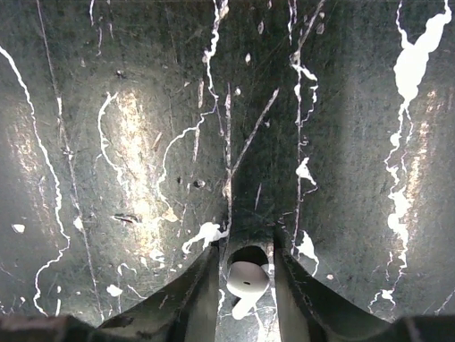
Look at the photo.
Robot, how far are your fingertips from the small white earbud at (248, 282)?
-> 1.1cm
